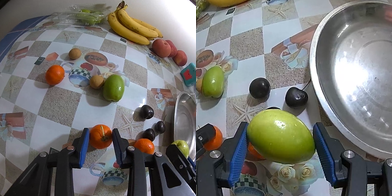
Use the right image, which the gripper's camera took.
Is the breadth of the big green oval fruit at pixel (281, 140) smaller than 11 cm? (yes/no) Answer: yes
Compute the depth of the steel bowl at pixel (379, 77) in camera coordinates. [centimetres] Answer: That's 17.3 cm.
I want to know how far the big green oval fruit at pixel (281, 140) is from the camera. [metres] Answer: Depth: 0.094 m.
